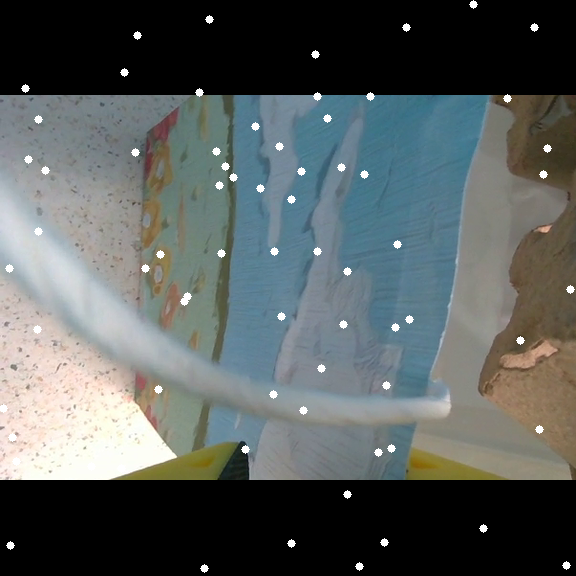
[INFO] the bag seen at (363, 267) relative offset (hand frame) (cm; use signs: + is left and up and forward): [-1.2, 4.5, 1.6]
